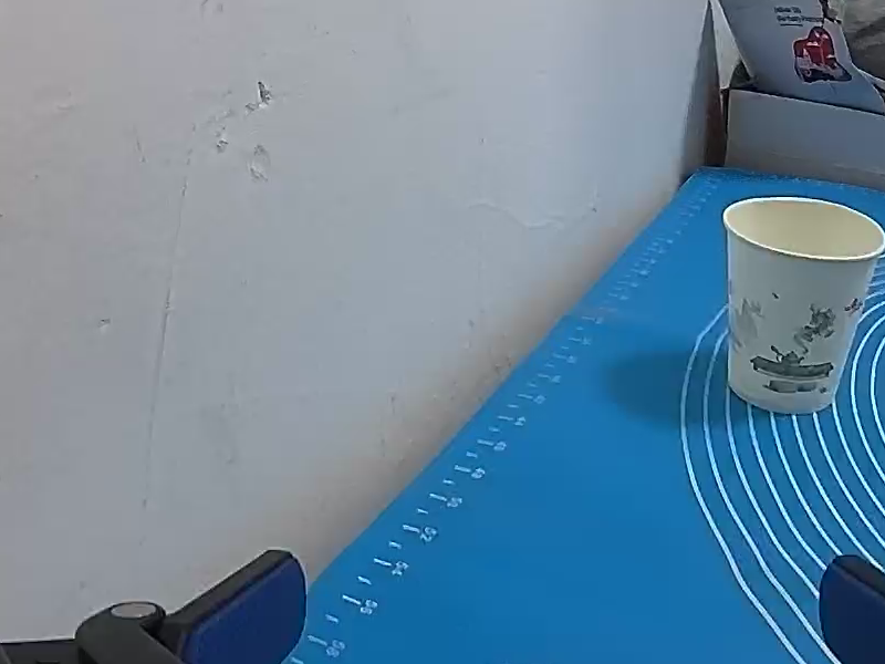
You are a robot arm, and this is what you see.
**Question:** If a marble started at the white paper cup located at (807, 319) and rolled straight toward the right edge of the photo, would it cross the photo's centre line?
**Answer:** no

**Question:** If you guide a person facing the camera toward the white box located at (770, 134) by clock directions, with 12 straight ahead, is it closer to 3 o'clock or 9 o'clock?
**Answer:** 9 o'clock

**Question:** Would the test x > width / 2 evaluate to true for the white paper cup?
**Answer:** yes

